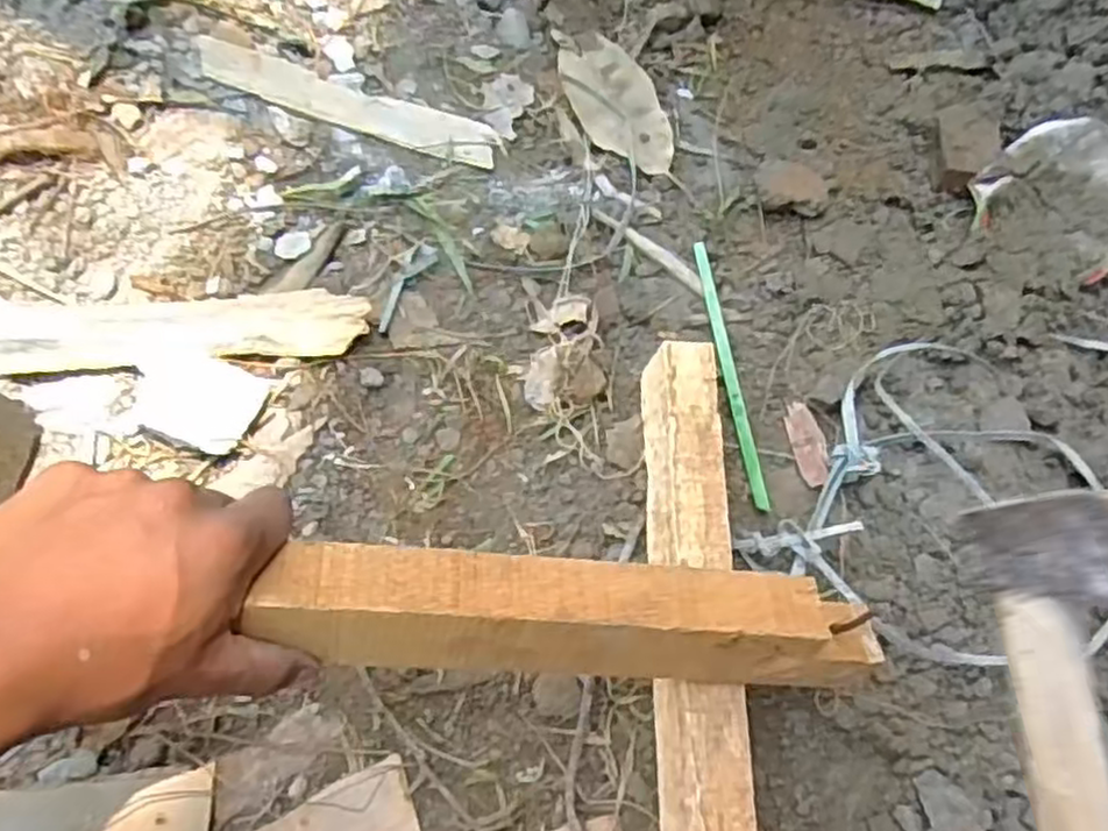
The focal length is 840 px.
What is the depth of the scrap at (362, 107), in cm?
60.6
